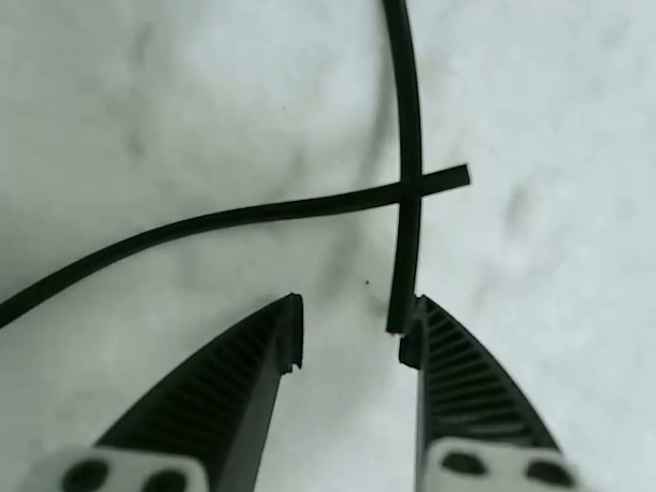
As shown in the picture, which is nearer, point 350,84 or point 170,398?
point 170,398

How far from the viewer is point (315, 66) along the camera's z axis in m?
0.114

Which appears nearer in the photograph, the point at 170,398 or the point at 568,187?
the point at 170,398

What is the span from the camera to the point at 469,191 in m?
0.125

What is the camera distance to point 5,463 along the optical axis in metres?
0.145

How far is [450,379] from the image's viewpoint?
0.098 metres

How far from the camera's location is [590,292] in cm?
13.2

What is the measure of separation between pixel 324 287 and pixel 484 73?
0.065 metres

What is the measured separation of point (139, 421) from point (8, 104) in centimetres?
8.6

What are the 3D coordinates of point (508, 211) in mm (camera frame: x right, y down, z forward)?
(46, -9, 126)

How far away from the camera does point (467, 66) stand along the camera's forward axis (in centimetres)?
11.4

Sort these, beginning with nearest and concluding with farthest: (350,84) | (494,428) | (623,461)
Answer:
(494,428)
(350,84)
(623,461)

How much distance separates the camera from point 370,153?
0.121m

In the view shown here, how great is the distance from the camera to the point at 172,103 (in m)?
0.119

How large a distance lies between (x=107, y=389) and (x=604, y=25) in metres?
0.160

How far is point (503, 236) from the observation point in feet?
0.419

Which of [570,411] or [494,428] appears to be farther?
[570,411]

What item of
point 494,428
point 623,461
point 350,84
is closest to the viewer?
point 494,428

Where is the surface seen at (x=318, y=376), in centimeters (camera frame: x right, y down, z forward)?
(-0.3, 3.7, 13.8)

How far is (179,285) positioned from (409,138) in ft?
0.237

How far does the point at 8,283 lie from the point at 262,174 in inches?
3.04

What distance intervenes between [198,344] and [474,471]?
0.086 m

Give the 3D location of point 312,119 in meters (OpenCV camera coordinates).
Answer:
(-0.004, -0.031, 0.118)
